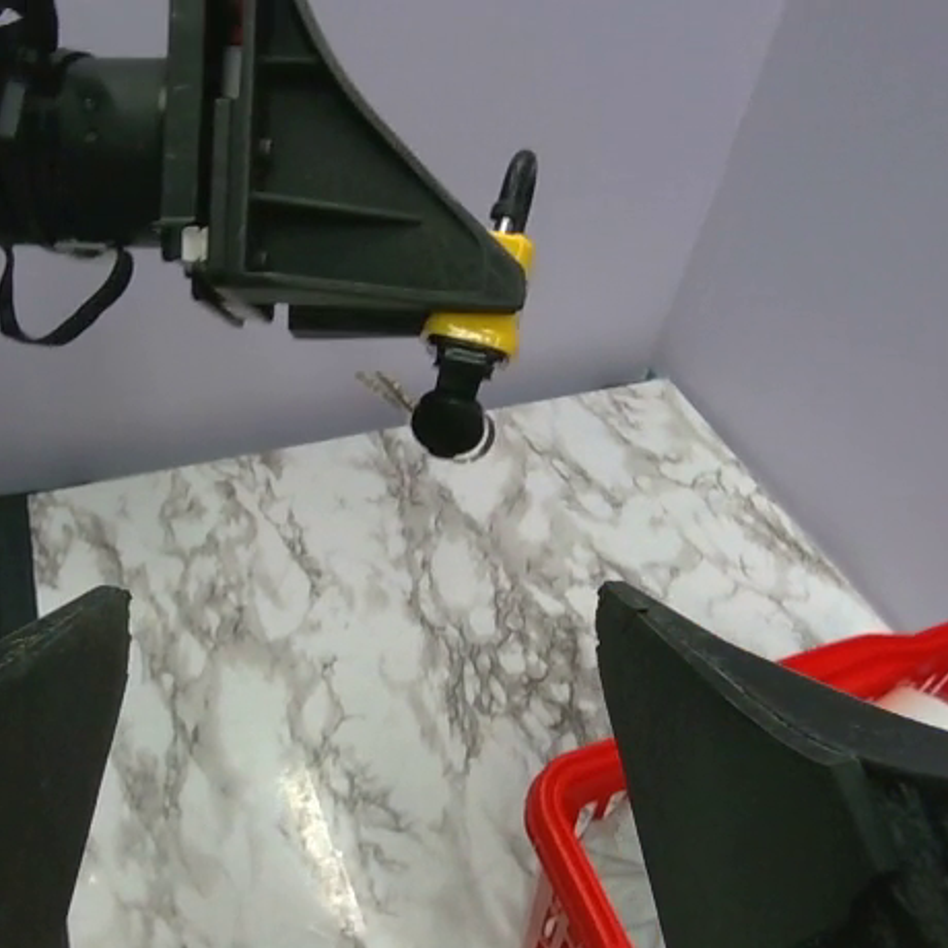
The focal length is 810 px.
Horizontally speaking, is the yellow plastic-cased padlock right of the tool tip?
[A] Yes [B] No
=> A
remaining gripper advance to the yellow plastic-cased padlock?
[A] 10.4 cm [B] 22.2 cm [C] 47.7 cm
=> A
